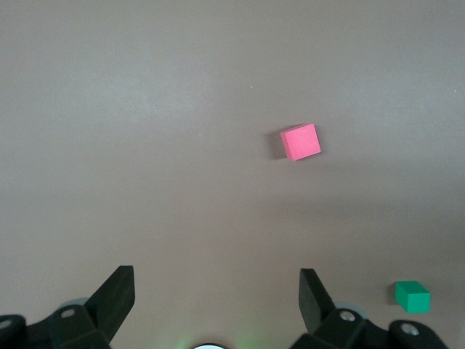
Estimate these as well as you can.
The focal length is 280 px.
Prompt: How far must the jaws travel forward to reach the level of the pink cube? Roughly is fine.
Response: Around 41 centimetres to go.

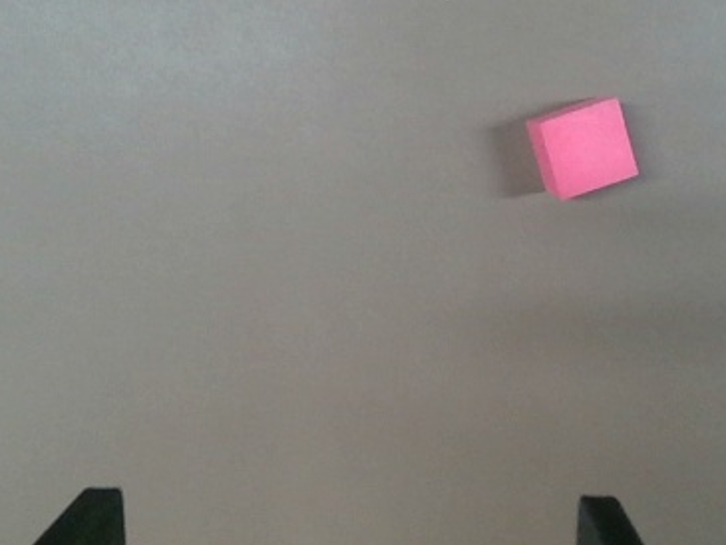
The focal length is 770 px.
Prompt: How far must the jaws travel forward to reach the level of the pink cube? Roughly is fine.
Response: Around 41 centimetres to go.

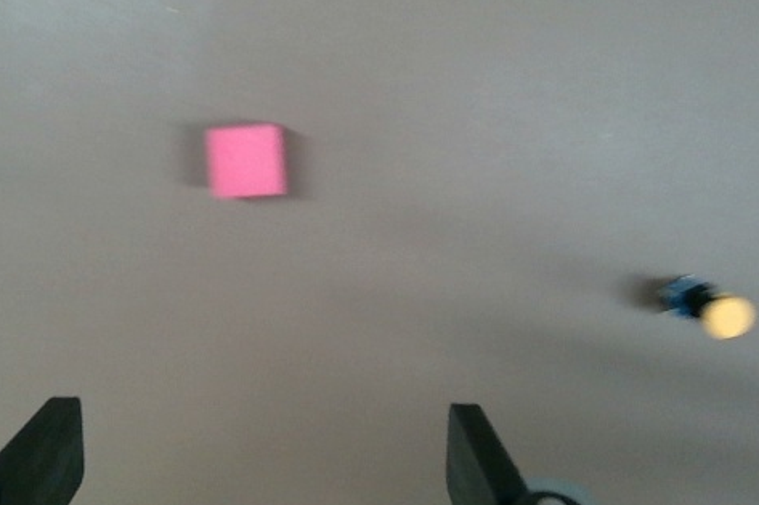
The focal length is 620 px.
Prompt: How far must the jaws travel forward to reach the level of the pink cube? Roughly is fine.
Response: Around 38 centimetres to go.

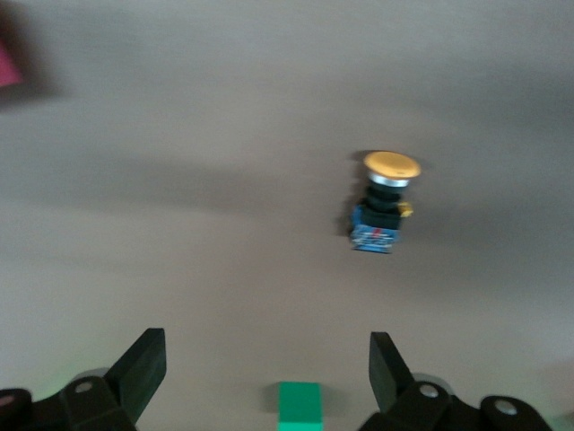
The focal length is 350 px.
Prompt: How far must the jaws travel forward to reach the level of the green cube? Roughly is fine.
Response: Around 22 centimetres to go.

